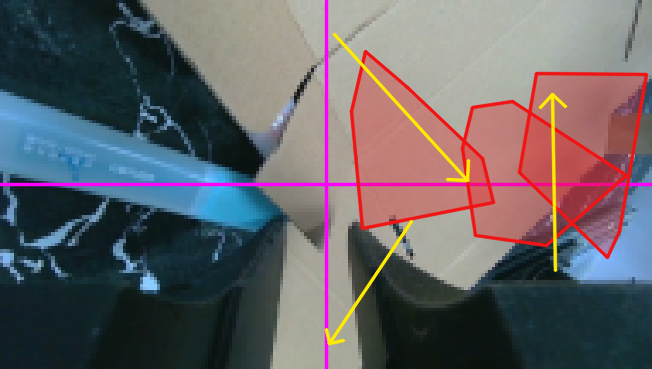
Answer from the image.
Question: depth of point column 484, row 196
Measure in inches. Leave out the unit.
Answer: 10.9

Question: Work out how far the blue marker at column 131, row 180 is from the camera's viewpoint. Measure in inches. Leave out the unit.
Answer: 4.5

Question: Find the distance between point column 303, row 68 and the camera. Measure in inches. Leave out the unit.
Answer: 5.2

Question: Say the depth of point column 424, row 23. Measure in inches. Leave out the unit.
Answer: 6.4

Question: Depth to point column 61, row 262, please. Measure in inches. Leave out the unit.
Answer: 5.1

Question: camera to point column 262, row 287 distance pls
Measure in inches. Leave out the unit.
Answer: 3.6

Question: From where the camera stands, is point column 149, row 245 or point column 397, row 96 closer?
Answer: point column 149, row 245

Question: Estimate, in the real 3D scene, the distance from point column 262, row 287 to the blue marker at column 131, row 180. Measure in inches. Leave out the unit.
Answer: 2.4

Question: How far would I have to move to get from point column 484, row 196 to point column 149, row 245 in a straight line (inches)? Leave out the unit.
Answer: 9.9

